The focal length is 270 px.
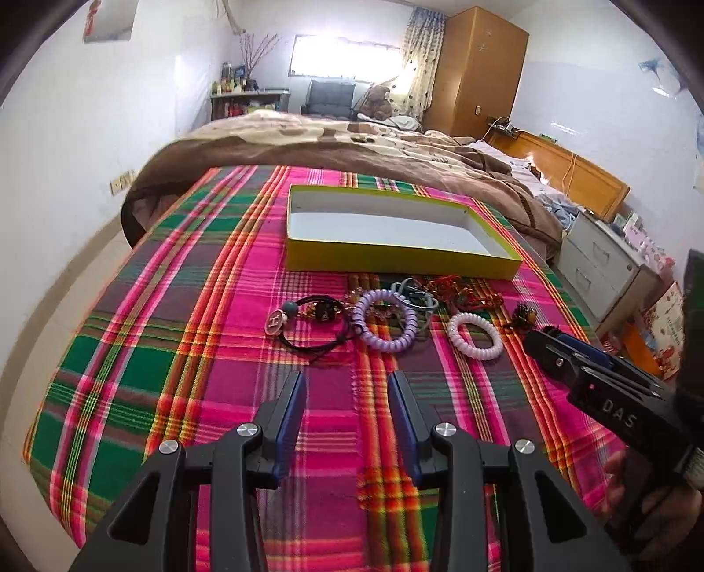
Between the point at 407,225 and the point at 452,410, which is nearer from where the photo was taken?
the point at 452,410

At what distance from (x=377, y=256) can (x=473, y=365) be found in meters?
0.129

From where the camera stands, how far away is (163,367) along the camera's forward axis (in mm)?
151

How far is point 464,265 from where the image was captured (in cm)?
27.2

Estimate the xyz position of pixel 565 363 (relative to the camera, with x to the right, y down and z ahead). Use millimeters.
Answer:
(129, 33, 120)

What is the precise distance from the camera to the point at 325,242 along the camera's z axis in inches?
8.95

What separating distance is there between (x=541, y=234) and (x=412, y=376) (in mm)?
1068

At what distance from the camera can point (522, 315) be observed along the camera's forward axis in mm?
232

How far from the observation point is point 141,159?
115.6 centimetres

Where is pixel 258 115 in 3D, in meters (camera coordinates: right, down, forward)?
(-0.482, -1.035, 1.129)

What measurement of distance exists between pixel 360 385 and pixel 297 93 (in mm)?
3099

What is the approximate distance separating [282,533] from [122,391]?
135 mm

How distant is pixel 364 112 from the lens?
223.5cm

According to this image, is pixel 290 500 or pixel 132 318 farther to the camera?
pixel 132 318

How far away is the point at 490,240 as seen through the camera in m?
0.342

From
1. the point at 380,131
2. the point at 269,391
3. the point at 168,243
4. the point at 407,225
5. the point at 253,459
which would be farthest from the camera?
the point at 380,131

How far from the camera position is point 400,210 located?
1.201 feet

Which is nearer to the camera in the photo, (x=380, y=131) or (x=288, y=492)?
(x=288, y=492)

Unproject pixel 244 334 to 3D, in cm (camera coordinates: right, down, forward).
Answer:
(-7.6, 2.0, 18.7)

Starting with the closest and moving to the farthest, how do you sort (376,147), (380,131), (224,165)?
(224,165) → (376,147) → (380,131)

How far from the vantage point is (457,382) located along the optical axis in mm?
185

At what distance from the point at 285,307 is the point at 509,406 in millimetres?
189

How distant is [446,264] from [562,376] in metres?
0.171
